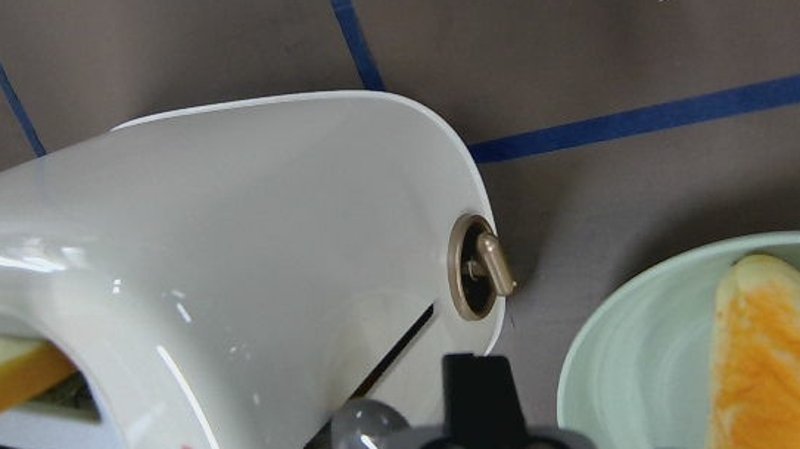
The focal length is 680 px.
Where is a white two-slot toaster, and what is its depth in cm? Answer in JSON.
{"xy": [226, 259], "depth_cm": 17.4}
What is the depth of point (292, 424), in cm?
16.8
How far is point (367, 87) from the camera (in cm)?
30.6
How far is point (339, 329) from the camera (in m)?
0.186
